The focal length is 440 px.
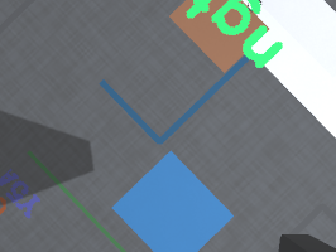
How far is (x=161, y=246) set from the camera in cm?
18.8

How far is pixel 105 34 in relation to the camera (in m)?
0.18

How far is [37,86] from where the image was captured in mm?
173

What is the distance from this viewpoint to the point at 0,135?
0.563 ft

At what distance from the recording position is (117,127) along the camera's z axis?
0.18 meters

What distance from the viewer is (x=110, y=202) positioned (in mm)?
182

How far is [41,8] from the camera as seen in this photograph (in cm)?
17.0
